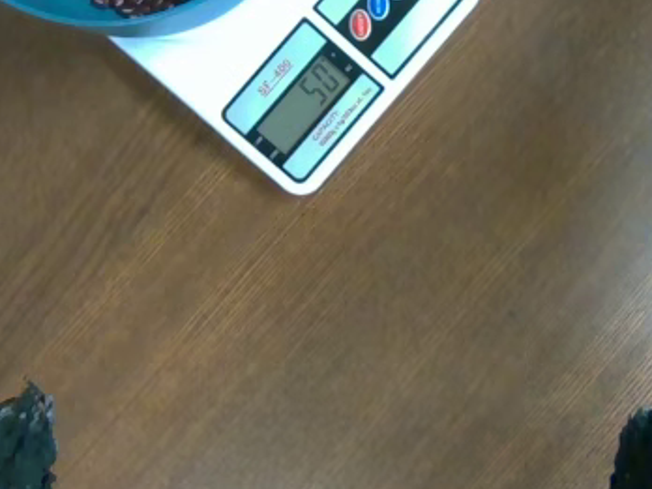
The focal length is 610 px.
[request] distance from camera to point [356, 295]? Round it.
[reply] 0.33 m
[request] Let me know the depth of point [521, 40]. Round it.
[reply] 0.33 m
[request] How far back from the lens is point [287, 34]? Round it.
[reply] 0.31 m
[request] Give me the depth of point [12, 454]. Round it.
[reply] 0.09 m
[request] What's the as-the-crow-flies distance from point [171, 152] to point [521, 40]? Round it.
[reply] 0.20 m
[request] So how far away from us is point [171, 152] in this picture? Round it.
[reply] 0.34 m
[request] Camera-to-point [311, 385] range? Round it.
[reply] 0.33 m
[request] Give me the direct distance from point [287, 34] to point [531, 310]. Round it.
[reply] 0.20 m
